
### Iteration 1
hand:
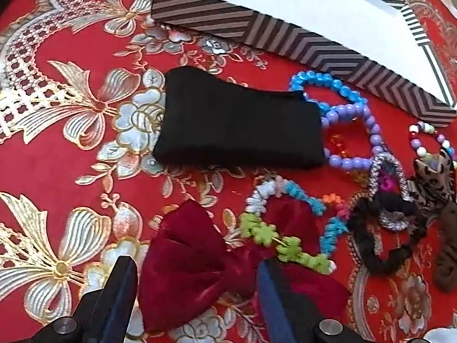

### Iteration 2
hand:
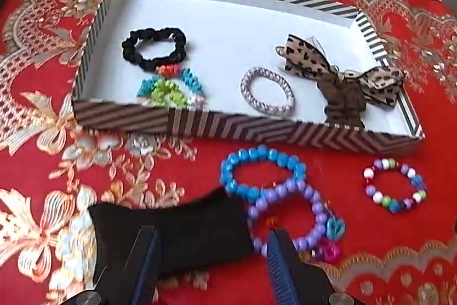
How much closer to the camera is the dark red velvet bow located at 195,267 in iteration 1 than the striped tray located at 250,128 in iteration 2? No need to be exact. 12 cm
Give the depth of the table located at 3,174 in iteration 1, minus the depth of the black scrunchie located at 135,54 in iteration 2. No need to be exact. -15 cm
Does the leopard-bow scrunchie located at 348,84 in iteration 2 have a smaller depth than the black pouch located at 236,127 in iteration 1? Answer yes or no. no
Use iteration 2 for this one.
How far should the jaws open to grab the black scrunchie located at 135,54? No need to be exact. 6 cm
